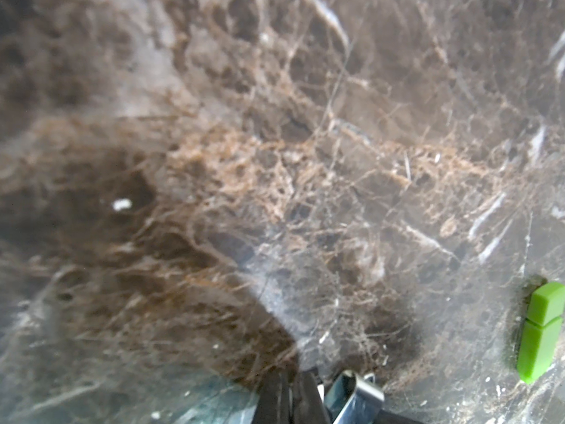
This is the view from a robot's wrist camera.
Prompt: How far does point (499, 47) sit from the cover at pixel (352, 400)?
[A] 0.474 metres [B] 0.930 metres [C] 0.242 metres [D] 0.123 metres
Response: [D] 0.123 metres

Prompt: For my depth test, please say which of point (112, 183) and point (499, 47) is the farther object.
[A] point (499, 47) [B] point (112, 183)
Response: [A] point (499, 47)

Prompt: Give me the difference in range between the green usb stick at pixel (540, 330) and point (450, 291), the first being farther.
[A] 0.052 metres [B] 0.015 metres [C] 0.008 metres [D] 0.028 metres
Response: [D] 0.028 metres

